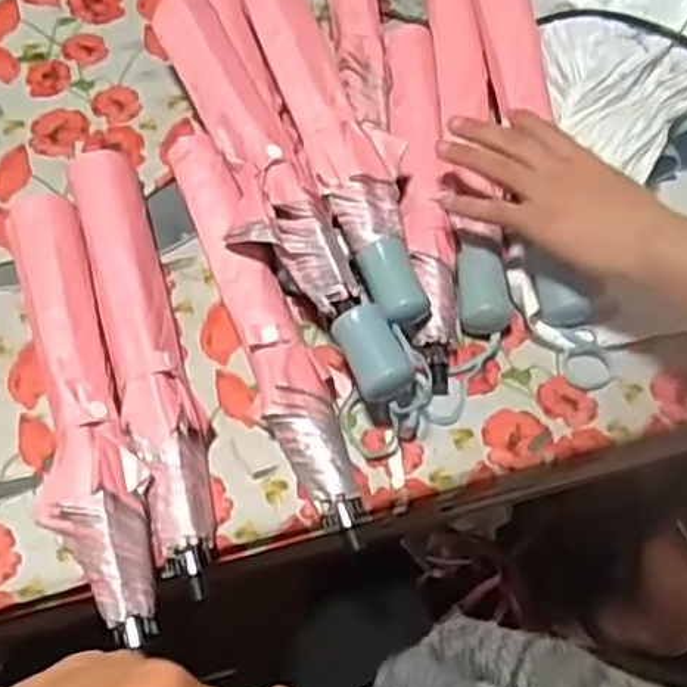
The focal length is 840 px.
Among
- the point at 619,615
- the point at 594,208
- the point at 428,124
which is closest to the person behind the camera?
the point at 594,208

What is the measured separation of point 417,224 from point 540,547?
2.627ft

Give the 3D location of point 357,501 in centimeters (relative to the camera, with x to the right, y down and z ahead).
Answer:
(0.9, 10.4, 55.2)

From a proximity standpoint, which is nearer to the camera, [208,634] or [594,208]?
[594,208]

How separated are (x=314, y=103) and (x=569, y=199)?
0.211m

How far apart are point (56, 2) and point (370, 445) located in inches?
20.37

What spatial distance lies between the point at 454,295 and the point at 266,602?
67.5 centimetres

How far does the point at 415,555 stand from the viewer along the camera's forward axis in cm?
126.4

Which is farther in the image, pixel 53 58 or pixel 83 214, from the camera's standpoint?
pixel 53 58

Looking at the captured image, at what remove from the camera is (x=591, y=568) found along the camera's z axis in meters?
1.247

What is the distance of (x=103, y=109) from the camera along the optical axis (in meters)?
0.720

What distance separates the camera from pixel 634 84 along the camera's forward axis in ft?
2.188

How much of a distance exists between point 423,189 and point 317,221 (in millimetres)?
112

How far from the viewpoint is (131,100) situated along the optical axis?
727mm

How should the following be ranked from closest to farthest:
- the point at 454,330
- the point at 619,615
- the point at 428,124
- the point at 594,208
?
the point at 594,208 < the point at 454,330 < the point at 428,124 < the point at 619,615

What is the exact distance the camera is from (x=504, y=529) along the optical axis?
131.1cm

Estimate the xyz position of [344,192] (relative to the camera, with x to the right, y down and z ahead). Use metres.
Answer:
(0.001, -0.110, 0.606)

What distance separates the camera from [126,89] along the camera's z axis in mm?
732

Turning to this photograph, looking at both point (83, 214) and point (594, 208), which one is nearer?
point (594, 208)

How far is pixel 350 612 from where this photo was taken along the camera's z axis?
2.291ft

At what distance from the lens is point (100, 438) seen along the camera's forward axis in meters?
0.538

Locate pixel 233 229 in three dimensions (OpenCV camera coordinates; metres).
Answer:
(-0.079, -0.083, 0.605)

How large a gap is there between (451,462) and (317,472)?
97 millimetres
